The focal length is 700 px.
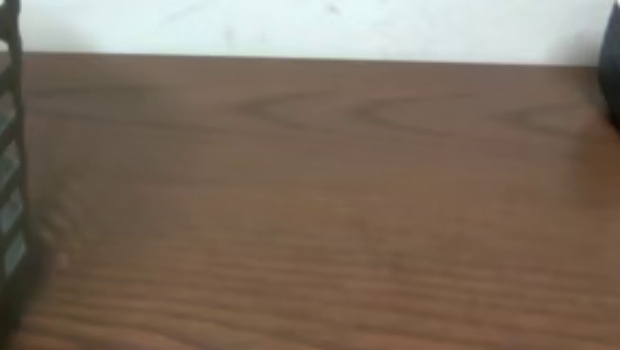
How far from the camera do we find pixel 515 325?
0.355 meters

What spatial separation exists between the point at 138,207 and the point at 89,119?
0.407 feet

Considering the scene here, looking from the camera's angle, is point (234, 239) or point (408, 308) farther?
point (234, 239)

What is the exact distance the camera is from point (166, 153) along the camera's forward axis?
0.476 meters

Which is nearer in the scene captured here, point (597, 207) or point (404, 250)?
point (404, 250)

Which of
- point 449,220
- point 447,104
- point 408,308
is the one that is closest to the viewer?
point 408,308

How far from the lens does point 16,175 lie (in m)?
0.280

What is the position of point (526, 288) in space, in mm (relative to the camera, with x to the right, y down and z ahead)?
(111, 59, 378)

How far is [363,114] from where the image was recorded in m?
0.534

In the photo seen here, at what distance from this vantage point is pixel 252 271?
1.236 ft

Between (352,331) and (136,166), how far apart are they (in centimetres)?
19.6

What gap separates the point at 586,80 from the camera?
60.3cm

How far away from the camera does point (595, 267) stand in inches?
15.66

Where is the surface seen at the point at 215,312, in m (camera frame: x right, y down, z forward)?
(-0.049, 0.069, 0.349)

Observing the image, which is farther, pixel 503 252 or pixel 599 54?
pixel 599 54

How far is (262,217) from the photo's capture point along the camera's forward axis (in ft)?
1.374

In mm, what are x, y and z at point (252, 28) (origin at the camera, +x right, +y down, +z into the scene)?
(-52, -128, 609)

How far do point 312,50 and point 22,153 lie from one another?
0.371 m

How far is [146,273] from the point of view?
369mm

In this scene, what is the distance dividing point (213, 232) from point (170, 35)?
0.883 ft

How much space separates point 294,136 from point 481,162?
0.420 feet

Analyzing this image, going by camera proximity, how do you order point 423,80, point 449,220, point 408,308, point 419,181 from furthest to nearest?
1. point 423,80
2. point 419,181
3. point 449,220
4. point 408,308

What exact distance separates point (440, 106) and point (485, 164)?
87mm
